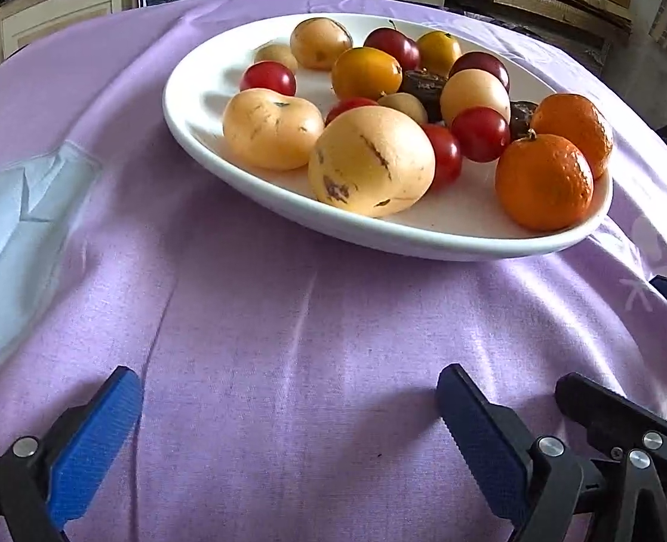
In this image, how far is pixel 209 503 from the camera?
0.089 m

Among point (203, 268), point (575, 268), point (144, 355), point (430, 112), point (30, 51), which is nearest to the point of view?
point (144, 355)

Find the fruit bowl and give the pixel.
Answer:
(230, 161)

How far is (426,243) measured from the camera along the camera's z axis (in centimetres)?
10.7

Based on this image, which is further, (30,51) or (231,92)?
(30,51)

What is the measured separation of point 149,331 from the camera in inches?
4.68

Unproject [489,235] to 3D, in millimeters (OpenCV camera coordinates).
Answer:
(68, -15, 148)

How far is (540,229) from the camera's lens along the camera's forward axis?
0.139 meters

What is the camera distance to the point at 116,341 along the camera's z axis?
0.372 feet

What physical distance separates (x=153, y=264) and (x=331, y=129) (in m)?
0.086

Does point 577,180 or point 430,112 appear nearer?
point 577,180

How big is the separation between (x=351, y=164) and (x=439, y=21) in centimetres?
45.1

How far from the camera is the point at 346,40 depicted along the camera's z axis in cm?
21.7

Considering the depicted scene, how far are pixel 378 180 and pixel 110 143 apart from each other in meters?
0.167

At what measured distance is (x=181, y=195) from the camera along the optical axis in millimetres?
155

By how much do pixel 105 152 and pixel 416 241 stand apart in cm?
17.9

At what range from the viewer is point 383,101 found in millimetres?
169

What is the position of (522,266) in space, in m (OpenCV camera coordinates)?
(0.087, -0.002, 0.152)
